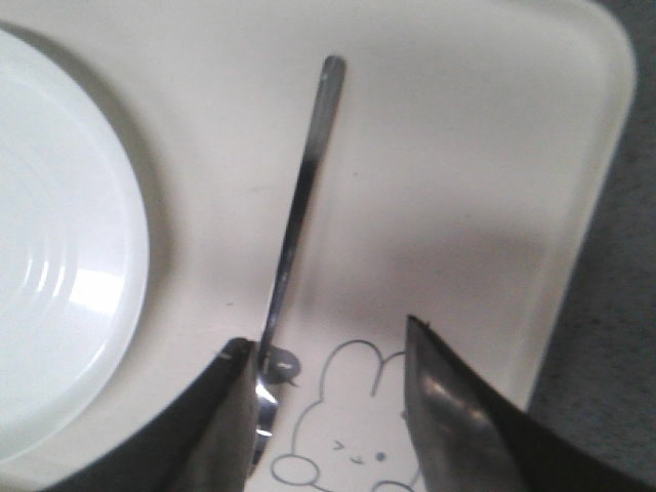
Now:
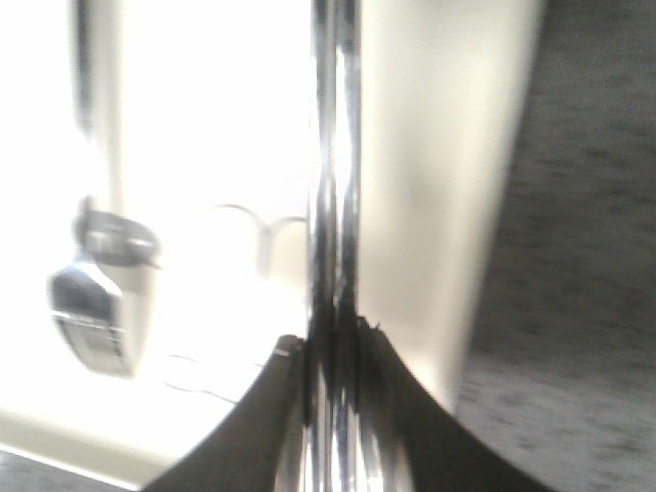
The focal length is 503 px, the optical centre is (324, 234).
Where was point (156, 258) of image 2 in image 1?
[293, 378]
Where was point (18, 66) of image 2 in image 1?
[216, 233]
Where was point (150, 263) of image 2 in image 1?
[289, 382]
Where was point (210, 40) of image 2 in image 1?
[363, 231]
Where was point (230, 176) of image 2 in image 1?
[363, 321]
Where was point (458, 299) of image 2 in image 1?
hidden
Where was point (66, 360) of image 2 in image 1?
hidden
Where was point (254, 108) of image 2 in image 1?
[387, 276]
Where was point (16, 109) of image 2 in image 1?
[207, 262]
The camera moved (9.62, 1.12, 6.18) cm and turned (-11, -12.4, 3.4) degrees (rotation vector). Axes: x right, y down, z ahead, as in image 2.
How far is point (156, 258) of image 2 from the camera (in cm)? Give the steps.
Same point in image 1: (293, 378)
Lens distortion: small
Without the rotation = (293, 378) rotated by (11, 12.4, -3.4) degrees = (408, 277)
Shift in x = 408 - 156 = 252 px
Pixels from centre = 408 - 324 = 84 px
Depth = (focal length · move right - pixels from centre · move ahead) / shift = (503 · 9.62 - 84 · 6.18) / 252 = (4838.86 - 519.12) / 252 = 4319.74 / 252 = 17.1 cm
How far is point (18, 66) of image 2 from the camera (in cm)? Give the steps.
Same point in image 1: (216, 233)
Lens distortion: small
Without the rotation = (216, 233) rotated by (11, 12.4, -3.4) degrees = (323, 139)
Shift in x = 323 - 18 = 305 px
Pixels from centre = 323 - 324 = -1 px
Depth = (focal length · move right - pixels from centre · move ahead) / shift = (503 · 9.62 - (-1) · 6.18) / 305 = (4838.86 - (-6.18)) / 305 = 4845.04 / 305 = 15.9 cm
